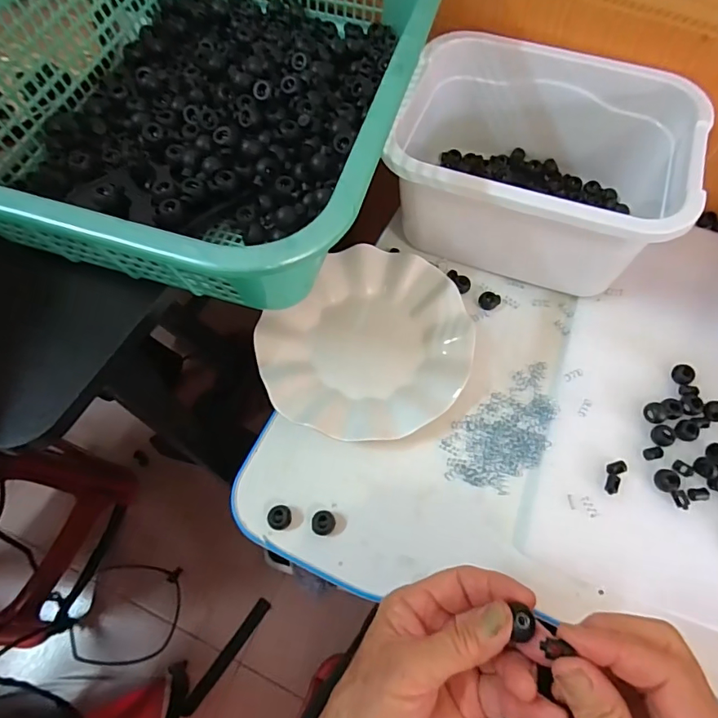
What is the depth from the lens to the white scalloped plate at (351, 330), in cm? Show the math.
Edge pixels: (253, 339), (475, 339)
Physical span across the line of sight ≈ 19.6 cm
Apparent span = 475 − 253 = 222 px
Focal length ≈ 470 px
Depth = focal length × physical span / apparent span = 470 × 19.6 / 222 = 41.5 cm
